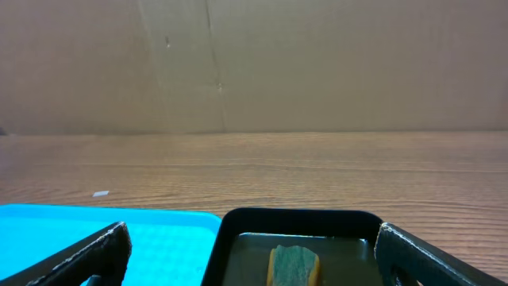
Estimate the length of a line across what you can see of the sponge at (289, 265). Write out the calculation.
Physical size ≈ 5.2 cm
Endpoints: (268, 265), (319, 265)
Size in the image = 319 − 268 = 51 px
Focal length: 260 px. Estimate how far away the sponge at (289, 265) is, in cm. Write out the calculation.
Depth = focal length × physical size / size in the image = 260 × 5.2 / 51 = 26.5 cm
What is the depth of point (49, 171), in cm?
54.9
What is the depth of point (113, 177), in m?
0.51
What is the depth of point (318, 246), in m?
0.31
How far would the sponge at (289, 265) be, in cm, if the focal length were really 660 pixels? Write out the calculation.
Depth = focal length × physical size / size in the image = 660 × 5.2 / 51 = 67.3 cm
